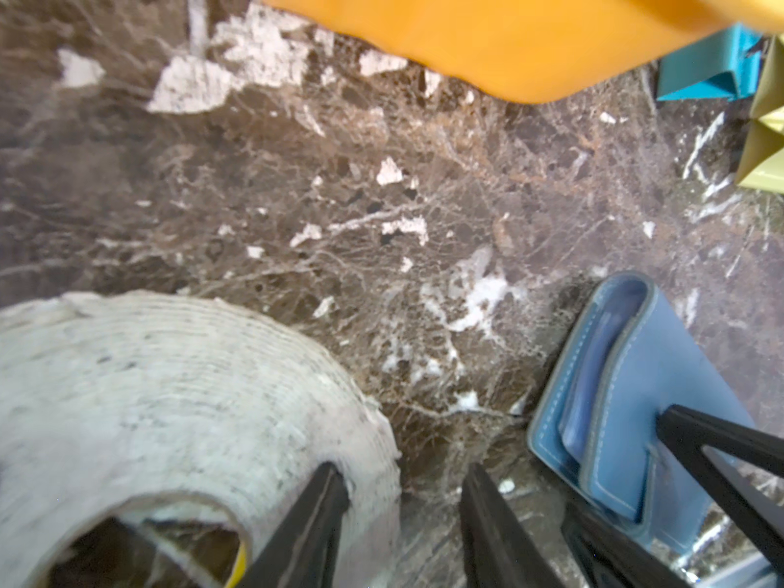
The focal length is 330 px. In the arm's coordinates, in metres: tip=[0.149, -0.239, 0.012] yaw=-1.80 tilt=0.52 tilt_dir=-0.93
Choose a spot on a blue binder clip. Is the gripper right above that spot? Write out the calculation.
Blue binder clip: at (715, 68)
Where the gripper would land: (395, 467)
Gap right in the image: about 0.130 m
Gap up in the image: about 0.129 m
Image right, in the arm's axes = (cos(yaw), sin(yaw)) = (cos(-1.80), sin(-1.80)) = (-0.227, -0.974)
Image up, in the arm's axes = (-sin(yaw), cos(yaw)) = (0.974, -0.227)
Move = gap right * image right + gap up * image up = 0.130 * (-0.227, -0.974) + 0.129 * (0.974, -0.227) = (0.096, -0.156) m
Goal = tip + move = (0.149, -0.239) + (0.096, -0.156) = (0.245, -0.395) m
Length of the move = sqrt(0.096^2 + (-0.156)^2) = 0.183 m
Lined up (within 0.02 m)? 0.183 >= 0.02, so no
